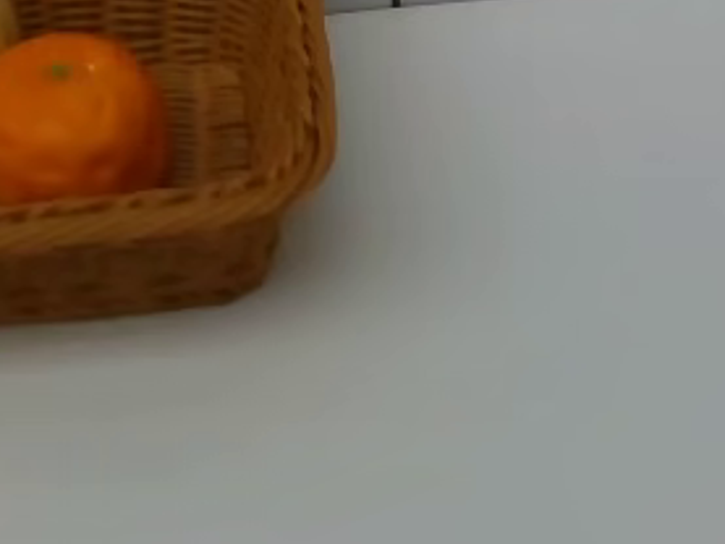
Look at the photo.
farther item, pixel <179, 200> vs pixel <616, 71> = Pixel <616, 71>.
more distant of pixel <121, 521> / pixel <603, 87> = Pixel <603, 87>.
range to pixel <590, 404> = 47 centimetres.
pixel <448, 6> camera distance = 63 centimetres.
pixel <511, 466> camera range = 46 centimetres.
